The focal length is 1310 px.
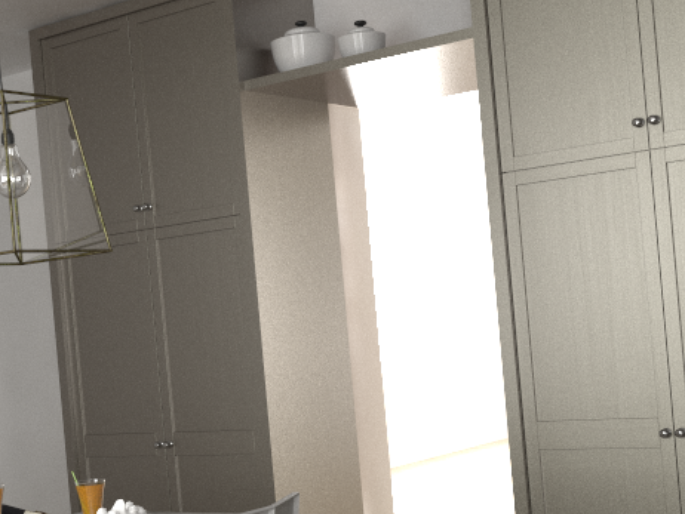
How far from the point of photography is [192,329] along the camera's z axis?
4968mm

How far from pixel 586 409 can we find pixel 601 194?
66 cm

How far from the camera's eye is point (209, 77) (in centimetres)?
491

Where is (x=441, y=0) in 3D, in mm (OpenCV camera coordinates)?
(358, -942, 4965)

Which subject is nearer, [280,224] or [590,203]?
[590,203]

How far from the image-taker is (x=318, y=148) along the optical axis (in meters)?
5.19

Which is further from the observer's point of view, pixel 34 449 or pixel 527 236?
pixel 34 449

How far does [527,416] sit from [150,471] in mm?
1633

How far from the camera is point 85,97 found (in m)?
5.26

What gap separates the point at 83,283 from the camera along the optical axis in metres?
5.27

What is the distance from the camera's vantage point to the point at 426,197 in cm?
1016

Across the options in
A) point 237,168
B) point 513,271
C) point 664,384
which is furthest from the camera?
point 237,168

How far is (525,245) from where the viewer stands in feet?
13.9

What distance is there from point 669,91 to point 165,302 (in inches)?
80.9

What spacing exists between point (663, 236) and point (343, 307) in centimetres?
158

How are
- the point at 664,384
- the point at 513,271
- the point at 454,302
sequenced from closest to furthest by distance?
the point at 664,384 < the point at 513,271 < the point at 454,302

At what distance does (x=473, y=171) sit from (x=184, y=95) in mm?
6115

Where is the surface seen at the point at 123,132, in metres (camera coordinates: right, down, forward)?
(-0.86, -0.49, 5.15)

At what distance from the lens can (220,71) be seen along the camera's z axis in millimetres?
4885

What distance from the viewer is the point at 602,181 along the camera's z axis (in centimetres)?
409

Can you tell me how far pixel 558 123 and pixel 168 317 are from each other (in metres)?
1.71

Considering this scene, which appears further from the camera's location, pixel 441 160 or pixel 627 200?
pixel 441 160

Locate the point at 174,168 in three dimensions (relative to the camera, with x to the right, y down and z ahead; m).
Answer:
(-0.64, -0.34, 5.01)
